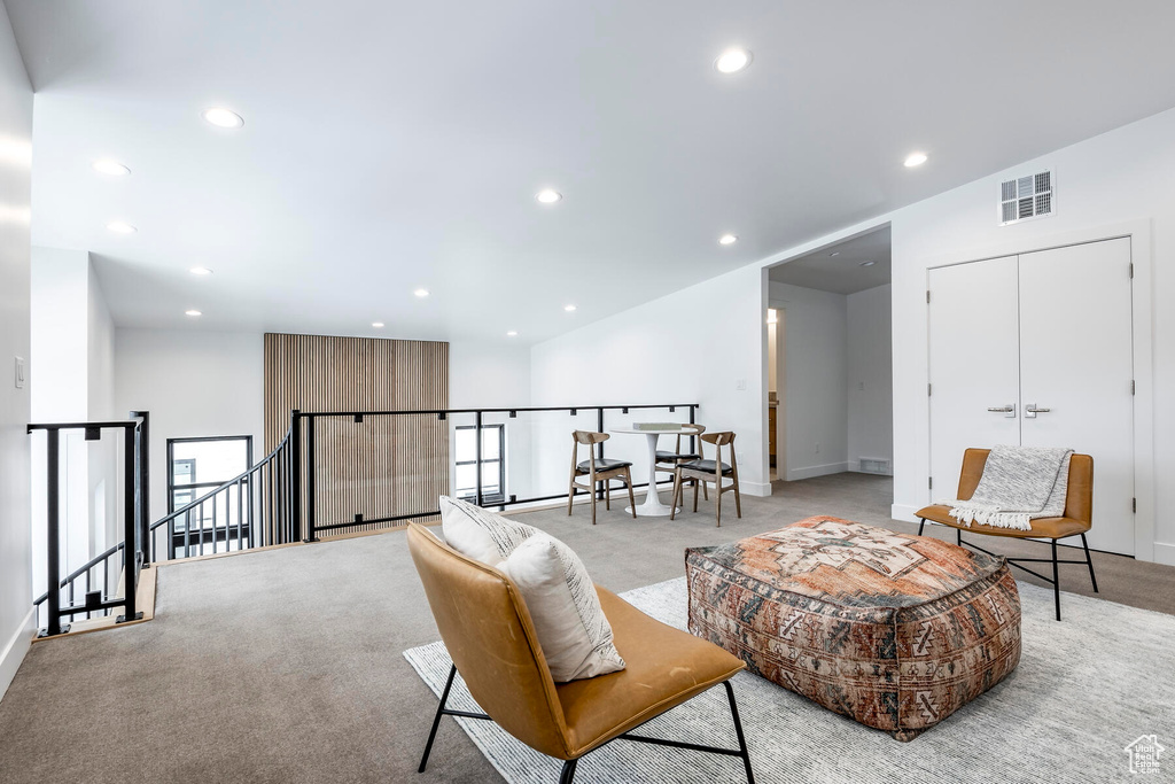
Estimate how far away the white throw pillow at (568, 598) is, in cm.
116.3
